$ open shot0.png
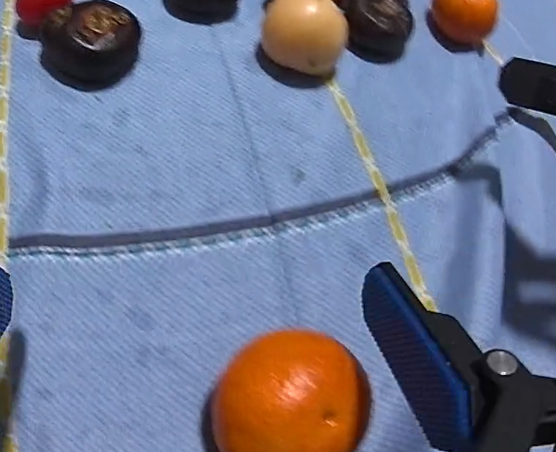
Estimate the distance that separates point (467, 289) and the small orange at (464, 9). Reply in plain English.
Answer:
My estimate is 16.1 centimeters.
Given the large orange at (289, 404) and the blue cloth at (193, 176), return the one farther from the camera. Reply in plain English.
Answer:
That's the blue cloth.
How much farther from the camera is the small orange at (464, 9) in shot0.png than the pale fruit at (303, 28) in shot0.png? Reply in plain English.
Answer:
It's 4.3 centimeters farther away.
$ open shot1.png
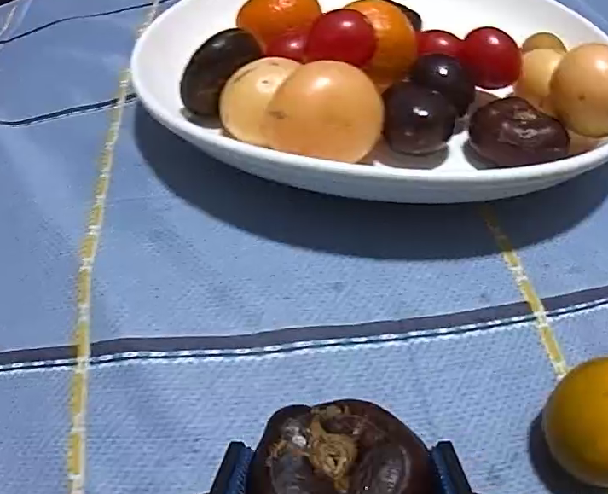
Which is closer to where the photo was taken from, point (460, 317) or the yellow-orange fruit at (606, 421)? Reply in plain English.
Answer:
The yellow-orange fruit at (606, 421), by the look of it.
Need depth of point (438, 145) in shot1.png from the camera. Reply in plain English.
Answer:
It's 20.3 centimeters away.
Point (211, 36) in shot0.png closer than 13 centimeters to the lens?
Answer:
Nope
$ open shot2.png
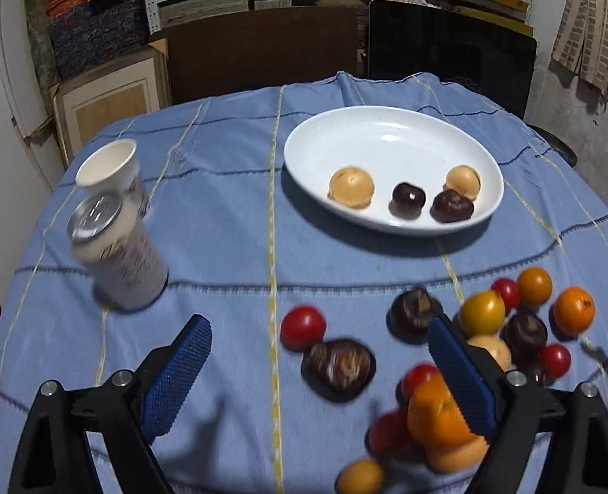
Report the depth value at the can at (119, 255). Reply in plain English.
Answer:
Somewhere near 18.1 centimeters.
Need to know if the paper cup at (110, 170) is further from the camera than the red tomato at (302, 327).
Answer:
Yep
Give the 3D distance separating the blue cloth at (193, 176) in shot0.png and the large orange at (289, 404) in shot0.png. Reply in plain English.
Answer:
It's about 10.1 centimeters.
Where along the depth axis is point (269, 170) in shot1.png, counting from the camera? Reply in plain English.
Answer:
Looks like 18.1 centimeters.
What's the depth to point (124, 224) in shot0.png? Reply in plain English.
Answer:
16.2 centimeters or so.
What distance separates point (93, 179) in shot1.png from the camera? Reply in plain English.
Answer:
23.0 centimeters, roughly.
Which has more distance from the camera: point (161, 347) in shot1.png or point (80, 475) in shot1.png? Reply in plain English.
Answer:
Point (161, 347) in shot1.png is more distant.
